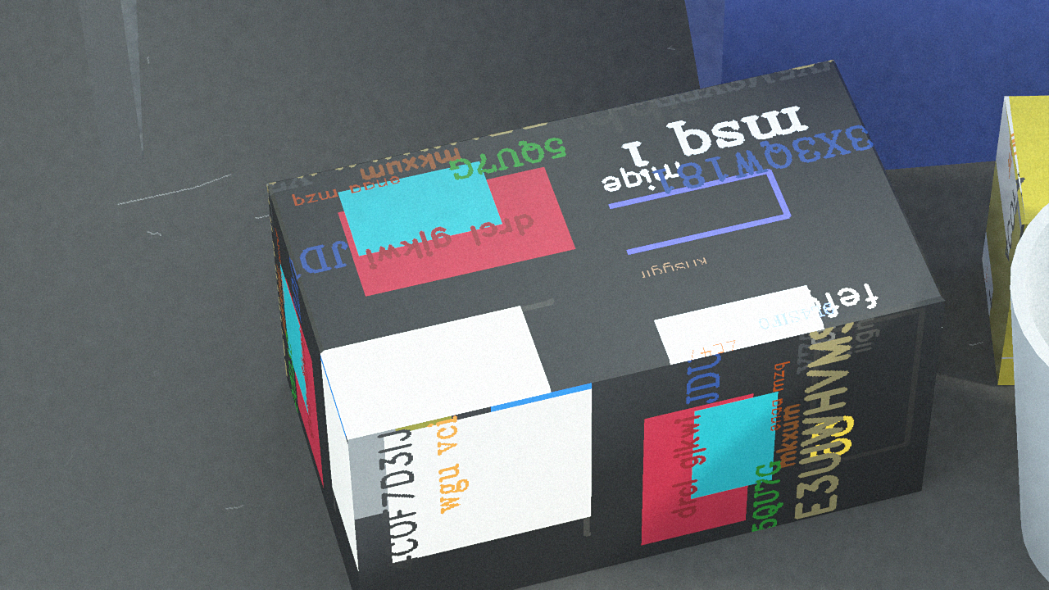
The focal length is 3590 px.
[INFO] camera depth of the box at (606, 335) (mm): 730
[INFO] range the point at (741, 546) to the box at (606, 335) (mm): 74
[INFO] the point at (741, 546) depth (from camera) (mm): 780
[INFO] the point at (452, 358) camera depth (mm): 727
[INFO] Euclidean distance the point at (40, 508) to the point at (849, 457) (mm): 177
